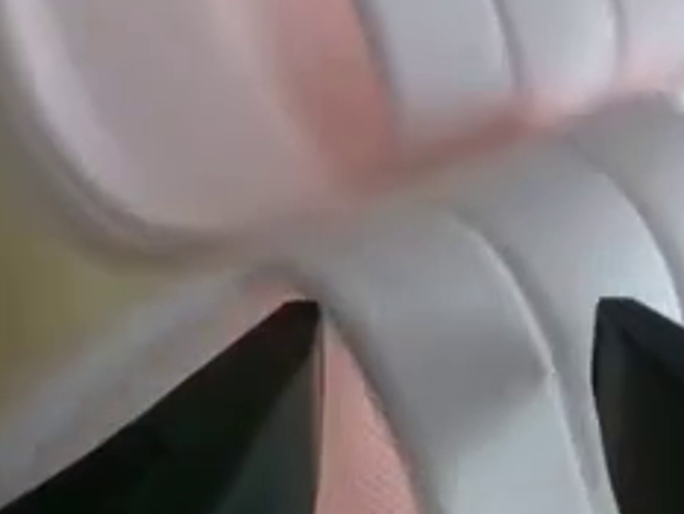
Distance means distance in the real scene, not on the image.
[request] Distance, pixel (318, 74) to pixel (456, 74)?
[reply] 0.025 m.
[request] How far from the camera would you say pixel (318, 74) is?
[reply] 0.167 m.
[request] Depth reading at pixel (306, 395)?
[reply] 0.092 m.
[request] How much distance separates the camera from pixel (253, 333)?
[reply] 0.096 m.
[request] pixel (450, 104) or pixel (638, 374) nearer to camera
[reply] Pixel (638, 374).
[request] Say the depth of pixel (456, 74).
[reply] 0.168 m.
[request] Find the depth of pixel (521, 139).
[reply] 0.170 m.
